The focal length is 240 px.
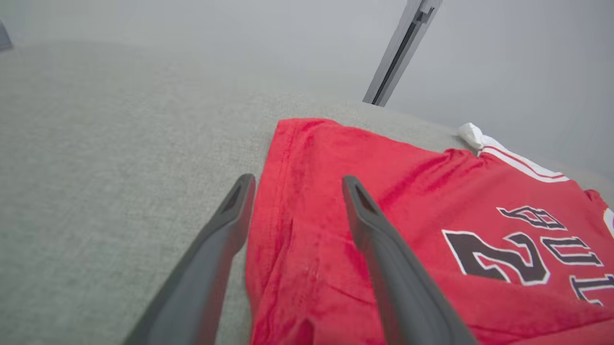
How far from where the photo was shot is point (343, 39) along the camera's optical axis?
0.55m

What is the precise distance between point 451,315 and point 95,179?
0.597 feet

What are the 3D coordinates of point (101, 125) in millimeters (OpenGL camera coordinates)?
(-152, 30, -171)

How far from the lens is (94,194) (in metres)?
0.13

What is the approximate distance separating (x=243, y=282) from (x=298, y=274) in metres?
0.03

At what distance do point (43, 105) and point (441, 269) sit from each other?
0.32m

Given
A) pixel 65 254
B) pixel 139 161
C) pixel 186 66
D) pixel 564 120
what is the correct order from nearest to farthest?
pixel 65 254, pixel 139 161, pixel 186 66, pixel 564 120

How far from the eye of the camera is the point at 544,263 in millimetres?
170

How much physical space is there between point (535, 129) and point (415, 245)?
32.35 inches

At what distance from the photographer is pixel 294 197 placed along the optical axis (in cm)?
16.3

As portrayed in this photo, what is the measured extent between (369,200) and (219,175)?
11.2 centimetres

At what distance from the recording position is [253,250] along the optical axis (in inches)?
5.06

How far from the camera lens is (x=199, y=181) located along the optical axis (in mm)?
154

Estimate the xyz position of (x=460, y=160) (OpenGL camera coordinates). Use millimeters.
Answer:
(166, 6, -249)

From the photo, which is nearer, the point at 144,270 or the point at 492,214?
the point at 144,270

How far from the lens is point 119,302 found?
0.10 m

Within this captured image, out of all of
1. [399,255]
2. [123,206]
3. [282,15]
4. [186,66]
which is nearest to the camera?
[399,255]

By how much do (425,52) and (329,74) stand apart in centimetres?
24.4

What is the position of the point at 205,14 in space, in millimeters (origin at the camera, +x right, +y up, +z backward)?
(-225, 341, -517)

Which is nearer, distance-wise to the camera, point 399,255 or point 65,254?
point 399,255

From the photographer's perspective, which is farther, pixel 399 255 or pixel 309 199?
pixel 309 199

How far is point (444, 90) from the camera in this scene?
0.63 m

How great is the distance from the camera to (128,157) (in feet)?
0.51
